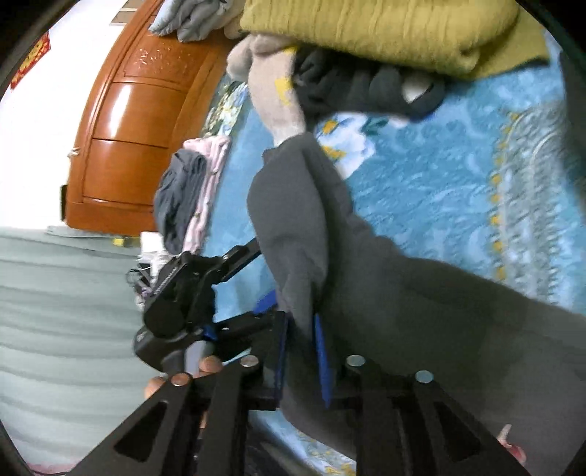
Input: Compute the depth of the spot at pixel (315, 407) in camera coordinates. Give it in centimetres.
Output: 11.7 centimetres
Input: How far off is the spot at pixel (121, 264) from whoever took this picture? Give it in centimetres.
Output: 95.0 centimetres
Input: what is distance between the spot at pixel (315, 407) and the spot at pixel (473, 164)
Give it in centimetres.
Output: 19.5 centimetres
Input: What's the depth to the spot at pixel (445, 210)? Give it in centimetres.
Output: 13.1 centimetres
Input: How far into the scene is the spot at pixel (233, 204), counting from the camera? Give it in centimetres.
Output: 42.3 centimetres
